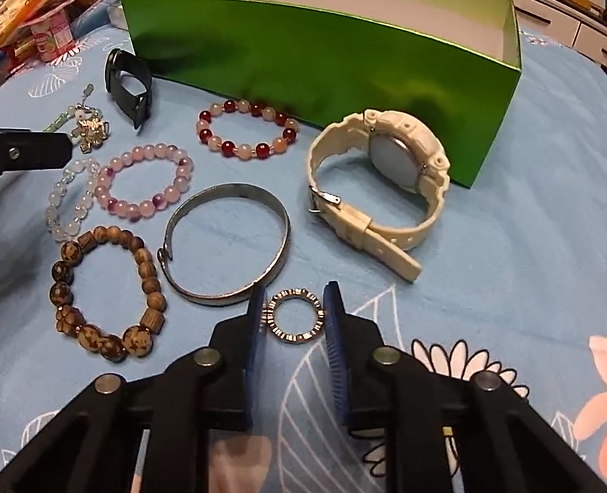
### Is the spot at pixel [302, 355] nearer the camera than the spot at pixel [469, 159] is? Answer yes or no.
yes

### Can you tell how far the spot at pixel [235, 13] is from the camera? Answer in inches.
5.9 inches

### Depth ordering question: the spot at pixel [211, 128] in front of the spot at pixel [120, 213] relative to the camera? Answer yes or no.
no

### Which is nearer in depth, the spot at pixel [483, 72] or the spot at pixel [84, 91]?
the spot at pixel [483, 72]

